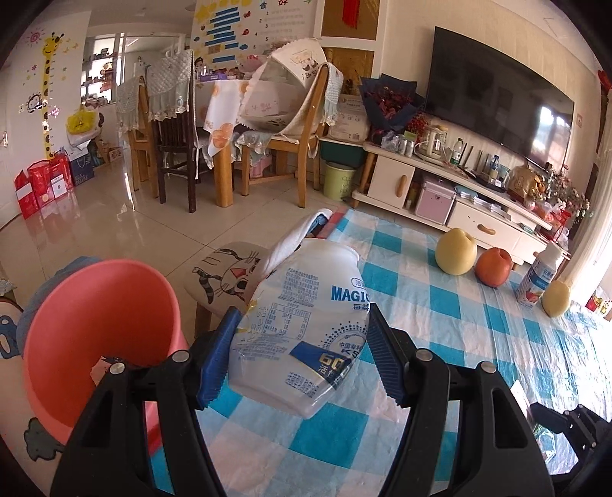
Which sits further from the lens, point (198, 215) or point (492, 274)? point (198, 215)
please estimate depth for point (468, 201) 1.18 meters
Give me the depth of point (230, 186). 1.36 meters
Checking: how far is point (265, 136) from my camera right now? 1.27 meters
Give the 3D distance separating point (198, 215) and point (230, 186). 0.27 meters
Distance from point (265, 136) to point (351, 281)? 1.37 meters
Depth estimate for point (128, 154), please. 2.37 meters
